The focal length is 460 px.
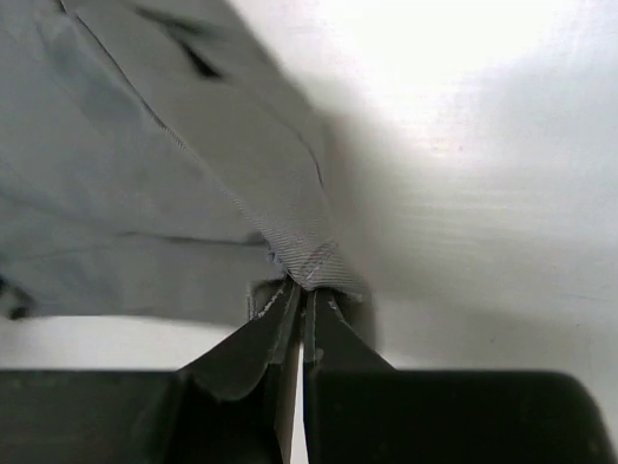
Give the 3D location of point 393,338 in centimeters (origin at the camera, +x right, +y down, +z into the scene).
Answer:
(4.8, 6.0, 25.8)

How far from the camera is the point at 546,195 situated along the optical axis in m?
0.212

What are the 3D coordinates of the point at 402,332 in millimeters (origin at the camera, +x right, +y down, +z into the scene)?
(52, 56, 255)

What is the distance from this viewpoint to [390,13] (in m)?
0.223

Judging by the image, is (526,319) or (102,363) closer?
(526,319)

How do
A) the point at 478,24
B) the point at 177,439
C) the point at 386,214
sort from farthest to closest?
the point at 386,214 → the point at 478,24 → the point at 177,439

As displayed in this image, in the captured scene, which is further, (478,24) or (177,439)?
(478,24)

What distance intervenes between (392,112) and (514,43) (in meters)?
0.063

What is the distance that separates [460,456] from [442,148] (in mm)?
212

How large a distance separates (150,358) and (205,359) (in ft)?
0.918

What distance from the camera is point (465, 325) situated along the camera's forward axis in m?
0.240

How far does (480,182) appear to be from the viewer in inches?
8.76

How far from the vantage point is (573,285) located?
0.706 feet

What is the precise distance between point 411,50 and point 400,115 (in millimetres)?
31

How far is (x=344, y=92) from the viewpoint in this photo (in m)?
0.240

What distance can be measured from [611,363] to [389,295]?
0.113 m

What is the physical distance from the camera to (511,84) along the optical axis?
0.685 ft

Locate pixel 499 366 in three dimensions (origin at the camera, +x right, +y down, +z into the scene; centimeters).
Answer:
(10.0, 7.1, 23.7)

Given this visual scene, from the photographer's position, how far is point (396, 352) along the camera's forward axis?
10.19 inches

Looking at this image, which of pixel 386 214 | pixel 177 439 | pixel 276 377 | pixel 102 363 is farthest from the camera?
pixel 102 363

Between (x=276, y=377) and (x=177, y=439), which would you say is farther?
(x=276, y=377)

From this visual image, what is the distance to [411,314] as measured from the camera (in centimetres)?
25.1
